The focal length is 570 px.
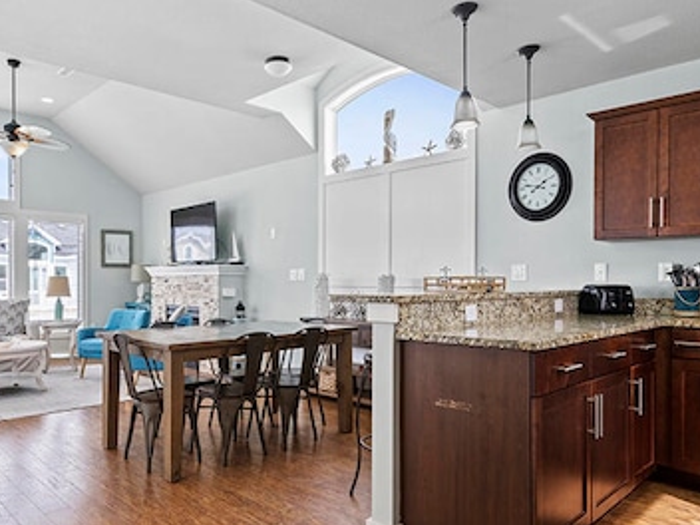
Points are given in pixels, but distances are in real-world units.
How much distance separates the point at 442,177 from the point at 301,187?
193 cm

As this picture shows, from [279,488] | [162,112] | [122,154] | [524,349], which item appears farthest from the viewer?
[122,154]

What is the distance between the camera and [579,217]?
425 cm

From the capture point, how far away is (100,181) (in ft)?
27.9

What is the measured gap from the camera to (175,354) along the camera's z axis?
122 inches

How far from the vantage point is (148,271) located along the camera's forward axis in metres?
8.17

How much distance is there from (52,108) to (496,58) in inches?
254

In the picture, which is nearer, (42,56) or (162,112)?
(42,56)

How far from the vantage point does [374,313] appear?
8.05 feet

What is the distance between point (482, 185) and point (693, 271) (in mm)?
1628

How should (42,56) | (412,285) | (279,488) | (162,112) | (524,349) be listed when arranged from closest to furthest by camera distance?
1. (524,349)
2. (279,488)
3. (42,56)
4. (412,285)
5. (162,112)

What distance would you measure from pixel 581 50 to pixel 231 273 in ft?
15.2

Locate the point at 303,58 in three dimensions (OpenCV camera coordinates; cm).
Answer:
(-39, -154, 441)

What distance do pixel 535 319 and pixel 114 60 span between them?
129 inches

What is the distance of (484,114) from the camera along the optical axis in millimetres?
4737

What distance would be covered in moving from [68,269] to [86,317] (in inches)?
31.4

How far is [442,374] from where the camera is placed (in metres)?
2.30

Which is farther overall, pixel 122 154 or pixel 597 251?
pixel 122 154

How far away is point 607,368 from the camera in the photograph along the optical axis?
272 centimetres

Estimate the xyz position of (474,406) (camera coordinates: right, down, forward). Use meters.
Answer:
(0.46, 0.55, 2.22)

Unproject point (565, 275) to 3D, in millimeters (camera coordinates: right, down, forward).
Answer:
(1483, 109, 4286)

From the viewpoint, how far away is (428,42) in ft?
11.0

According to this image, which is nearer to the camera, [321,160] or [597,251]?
[597,251]
